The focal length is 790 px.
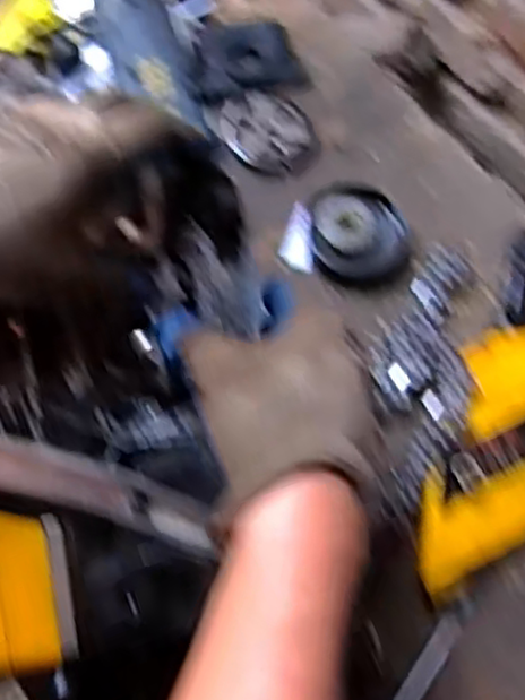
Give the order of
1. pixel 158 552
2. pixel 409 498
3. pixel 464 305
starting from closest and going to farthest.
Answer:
pixel 158 552 < pixel 409 498 < pixel 464 305

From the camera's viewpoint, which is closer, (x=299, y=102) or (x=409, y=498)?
(x=409, y=498)

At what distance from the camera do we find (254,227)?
61.7cm

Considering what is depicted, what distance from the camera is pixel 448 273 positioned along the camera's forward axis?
0.578 meters

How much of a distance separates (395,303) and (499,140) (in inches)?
14.10

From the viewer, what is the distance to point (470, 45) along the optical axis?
783mm

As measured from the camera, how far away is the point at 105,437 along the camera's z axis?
0.378 meters

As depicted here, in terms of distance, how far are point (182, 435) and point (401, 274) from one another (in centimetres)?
25.3

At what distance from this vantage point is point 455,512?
19.86 inches

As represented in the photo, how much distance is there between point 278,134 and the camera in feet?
2.003

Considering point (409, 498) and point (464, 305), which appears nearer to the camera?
point (409, 498)

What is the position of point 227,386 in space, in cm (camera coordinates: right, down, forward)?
(-1.4, 1.5, 32.4)

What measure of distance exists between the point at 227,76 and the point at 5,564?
423mm

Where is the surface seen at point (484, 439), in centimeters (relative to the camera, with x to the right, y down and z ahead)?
(13.7, 5.5, 51.8)

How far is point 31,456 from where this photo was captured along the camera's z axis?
0.336 metres

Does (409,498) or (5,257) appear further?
(409,498)

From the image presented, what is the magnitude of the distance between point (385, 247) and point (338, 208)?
0.043 m

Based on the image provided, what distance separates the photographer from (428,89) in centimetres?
82.5

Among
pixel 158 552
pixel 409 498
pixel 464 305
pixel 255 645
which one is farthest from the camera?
pixel 464 305

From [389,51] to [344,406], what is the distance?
0.578m

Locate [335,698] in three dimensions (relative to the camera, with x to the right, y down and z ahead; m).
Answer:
(0.023, 0.116, 0.273)

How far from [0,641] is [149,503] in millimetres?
90

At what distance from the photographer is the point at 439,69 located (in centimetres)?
81.1
